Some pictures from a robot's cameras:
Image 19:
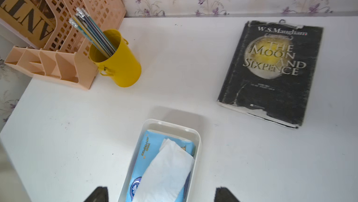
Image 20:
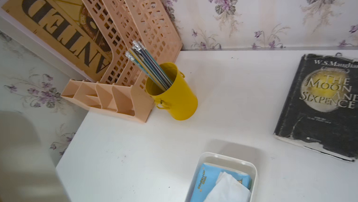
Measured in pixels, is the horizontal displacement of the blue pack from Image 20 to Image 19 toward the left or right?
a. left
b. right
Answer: a.
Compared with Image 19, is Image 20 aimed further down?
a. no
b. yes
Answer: a.
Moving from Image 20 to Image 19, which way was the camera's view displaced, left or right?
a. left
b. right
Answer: b.
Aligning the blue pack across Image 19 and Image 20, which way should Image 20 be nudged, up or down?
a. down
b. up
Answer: b.
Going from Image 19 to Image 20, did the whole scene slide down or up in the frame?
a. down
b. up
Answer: a.
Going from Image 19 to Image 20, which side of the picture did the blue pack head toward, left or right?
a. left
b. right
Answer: b.
